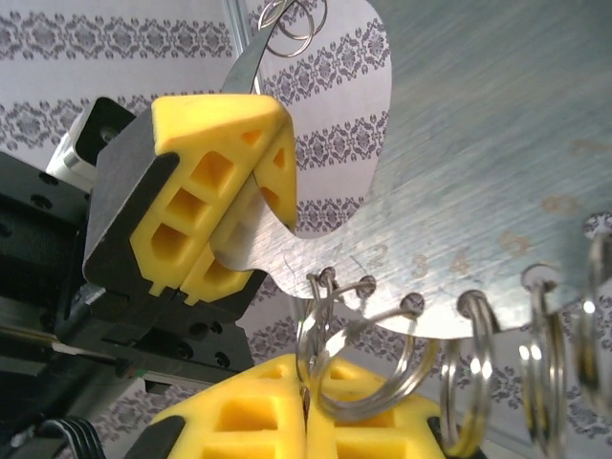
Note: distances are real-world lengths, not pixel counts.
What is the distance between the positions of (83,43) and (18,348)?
71.5 cm

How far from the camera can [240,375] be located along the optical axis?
8.0 cm

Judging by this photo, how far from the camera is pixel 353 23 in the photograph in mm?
598

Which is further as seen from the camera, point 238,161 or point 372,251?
point 238,161

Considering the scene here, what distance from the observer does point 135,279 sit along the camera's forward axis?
0.328 ft

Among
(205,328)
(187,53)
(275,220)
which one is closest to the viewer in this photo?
(275,220)

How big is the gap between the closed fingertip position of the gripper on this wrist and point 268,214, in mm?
43

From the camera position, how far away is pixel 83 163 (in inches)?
5.74

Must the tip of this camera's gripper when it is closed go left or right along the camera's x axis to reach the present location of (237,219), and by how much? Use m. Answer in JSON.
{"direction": "left", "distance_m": 0.020}

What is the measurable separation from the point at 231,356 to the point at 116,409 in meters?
0.698

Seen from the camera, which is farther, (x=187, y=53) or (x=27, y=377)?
(x=187, y=53)

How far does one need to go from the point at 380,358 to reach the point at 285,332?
0.250 metres

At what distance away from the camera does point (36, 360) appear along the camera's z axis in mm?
102

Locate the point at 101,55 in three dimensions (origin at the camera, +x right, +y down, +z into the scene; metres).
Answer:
(-0.360, -0.313, 0.655)

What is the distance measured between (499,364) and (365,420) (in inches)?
23.24

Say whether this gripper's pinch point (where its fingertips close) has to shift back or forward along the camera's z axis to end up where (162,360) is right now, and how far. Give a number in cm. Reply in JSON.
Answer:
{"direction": "forward", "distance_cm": 2.3}

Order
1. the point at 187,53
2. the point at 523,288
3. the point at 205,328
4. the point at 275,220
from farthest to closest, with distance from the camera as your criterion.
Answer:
the point at 187,53, the point at 205,328, the point at 275,220, the point at 523,288

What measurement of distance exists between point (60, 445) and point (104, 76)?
68.9cm

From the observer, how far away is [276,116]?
0.347ft

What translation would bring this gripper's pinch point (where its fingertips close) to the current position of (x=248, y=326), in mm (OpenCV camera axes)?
(-133, 176, 761)

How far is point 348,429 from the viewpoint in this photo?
61mm

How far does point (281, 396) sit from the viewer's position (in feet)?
0.231

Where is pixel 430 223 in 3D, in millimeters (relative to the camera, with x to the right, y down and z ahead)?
(23, -2, 71)

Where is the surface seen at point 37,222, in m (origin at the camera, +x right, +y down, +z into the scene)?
(-0.085, -0.004, 0.118)

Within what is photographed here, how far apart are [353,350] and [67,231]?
2.553 feet

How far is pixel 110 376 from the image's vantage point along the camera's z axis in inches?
4.77
